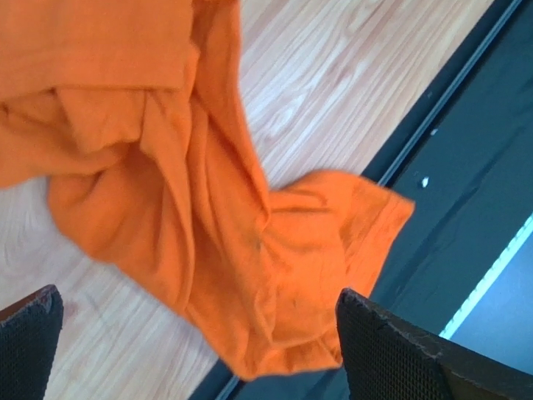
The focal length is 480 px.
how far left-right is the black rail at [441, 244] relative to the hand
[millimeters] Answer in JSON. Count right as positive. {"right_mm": 192}
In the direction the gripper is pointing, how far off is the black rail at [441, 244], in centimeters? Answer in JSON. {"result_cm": 16.0}
